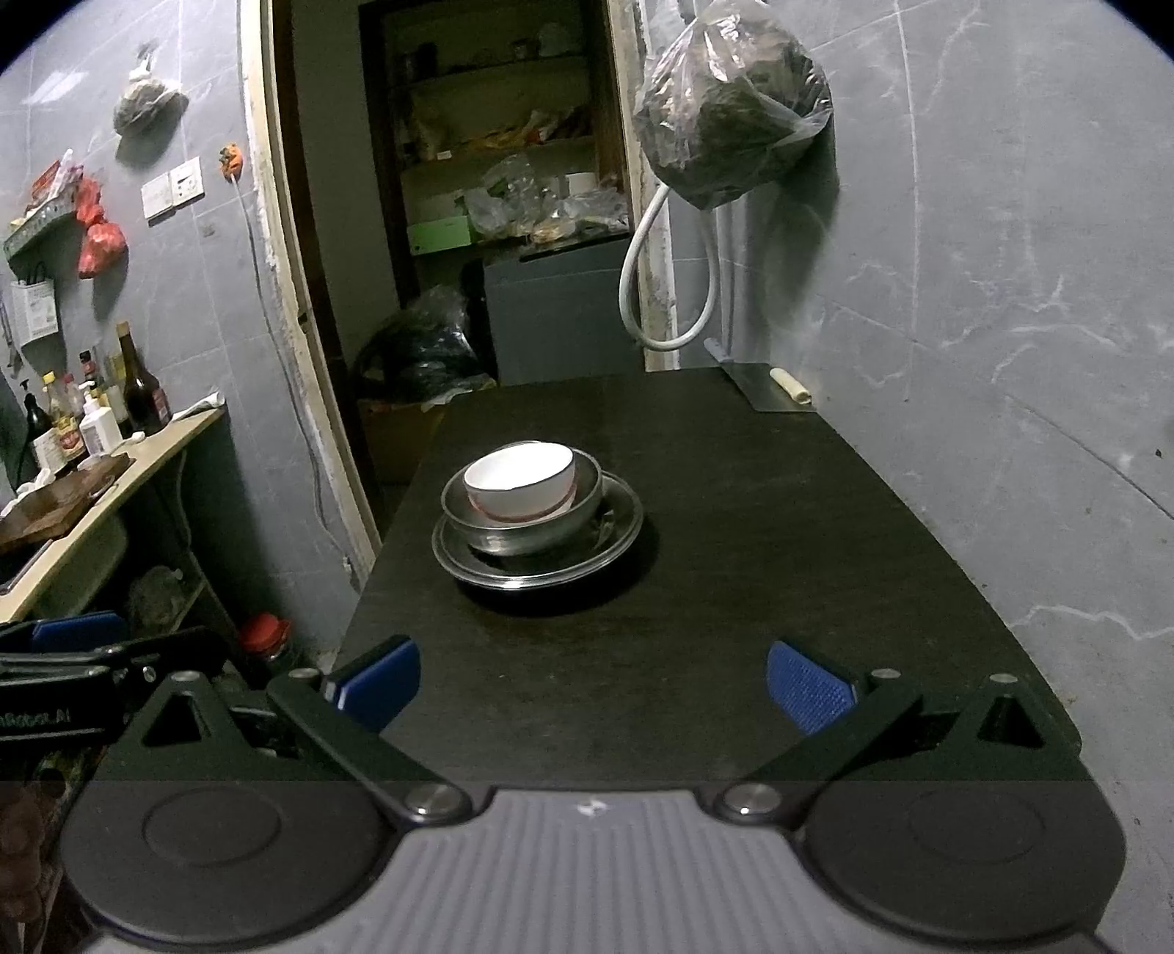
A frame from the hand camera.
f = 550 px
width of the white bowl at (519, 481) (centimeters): 8.2
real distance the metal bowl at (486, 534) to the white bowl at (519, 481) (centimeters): 4.5
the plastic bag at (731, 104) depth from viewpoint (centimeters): 42.7
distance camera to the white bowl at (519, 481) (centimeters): 39.3
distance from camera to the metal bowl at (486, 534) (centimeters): 38.6
